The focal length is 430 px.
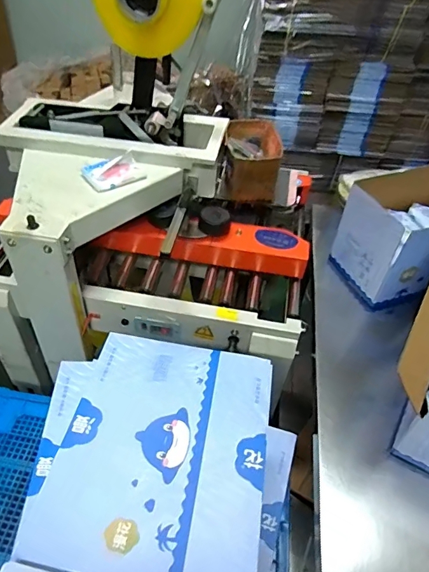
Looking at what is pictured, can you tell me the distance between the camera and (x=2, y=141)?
1.14 m

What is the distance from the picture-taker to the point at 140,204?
1046 millimetres

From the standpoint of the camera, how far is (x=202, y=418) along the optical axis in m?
0.70

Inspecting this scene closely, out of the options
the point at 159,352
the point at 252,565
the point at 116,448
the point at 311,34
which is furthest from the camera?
the point at 311,34

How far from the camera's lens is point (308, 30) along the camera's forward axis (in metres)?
2.16

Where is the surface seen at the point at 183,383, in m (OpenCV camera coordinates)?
(-0.055, 0.173, 0.758)

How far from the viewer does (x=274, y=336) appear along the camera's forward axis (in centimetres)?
105.4

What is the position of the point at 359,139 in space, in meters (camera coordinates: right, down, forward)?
(0.813, -0.824, 2.650)

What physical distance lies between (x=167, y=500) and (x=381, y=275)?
0.72 metres

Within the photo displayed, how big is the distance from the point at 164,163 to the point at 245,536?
81.6cm

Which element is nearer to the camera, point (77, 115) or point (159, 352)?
point (159, 352)

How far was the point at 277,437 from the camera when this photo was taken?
101.2cm

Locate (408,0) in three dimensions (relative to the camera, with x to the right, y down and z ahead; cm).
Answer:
(85.6, -126.1, 215.7)

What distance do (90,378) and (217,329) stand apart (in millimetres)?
376

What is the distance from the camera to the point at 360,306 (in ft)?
3.71

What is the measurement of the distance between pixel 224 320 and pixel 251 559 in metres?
0.57

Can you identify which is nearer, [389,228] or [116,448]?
[116,448]

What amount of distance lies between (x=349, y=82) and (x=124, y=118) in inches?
65.01

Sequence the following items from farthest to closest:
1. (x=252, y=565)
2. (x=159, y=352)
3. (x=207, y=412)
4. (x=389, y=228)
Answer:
(x=389, y=228) → (x=159, y=352) → (x=207, y=412) → (x=252, y=565)

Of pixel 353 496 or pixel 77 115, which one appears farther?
pixel 77 115

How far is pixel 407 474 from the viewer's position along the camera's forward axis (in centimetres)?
81.5

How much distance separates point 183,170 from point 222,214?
144 mm

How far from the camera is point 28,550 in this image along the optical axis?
0.52 m
